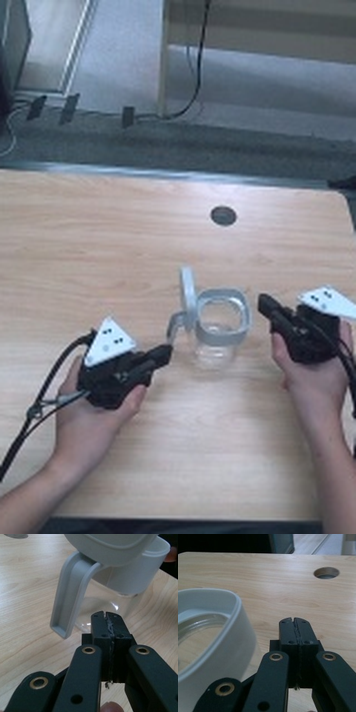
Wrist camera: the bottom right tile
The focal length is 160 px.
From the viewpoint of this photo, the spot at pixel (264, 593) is 0.298 m away.
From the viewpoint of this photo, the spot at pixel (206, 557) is 0.524 m away.
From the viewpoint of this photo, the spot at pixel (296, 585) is 0.297 m away.
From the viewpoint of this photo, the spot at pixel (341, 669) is 0.061 m away.
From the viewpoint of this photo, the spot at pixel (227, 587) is 0.348 m away.
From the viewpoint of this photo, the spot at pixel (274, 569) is 0.366 m away.
